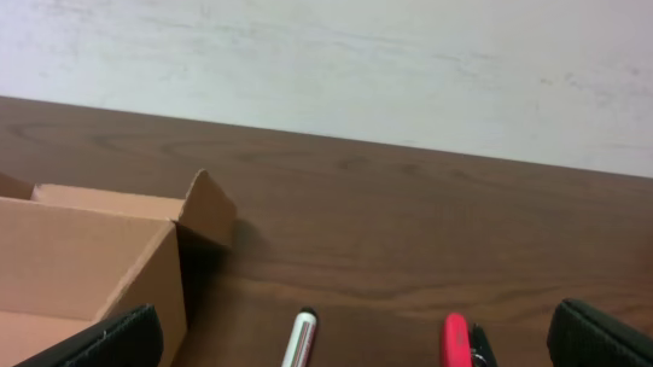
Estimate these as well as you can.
Question: Work out how far left or right the box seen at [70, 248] is from the claw. Tell me briefly.
Answer: I'd say 17.8 centimetres left.

Question: Ignoring left-right and up-down, how far ahead of the fingers along the tool axis is the marker seen at [303, 332]? Tell me briefly.
Answer: Around 14.4 centimetres forward.

Question: Based on this wrist cam shot, is the marker seen at [303, 332] left of where the TCP is now? Answer yes or no.
Answer: yes

Question: how far ahead of the gripper tips is the box along its axis
Tell me briefly.
Answer: The box is 14.0 centimetres ahead.

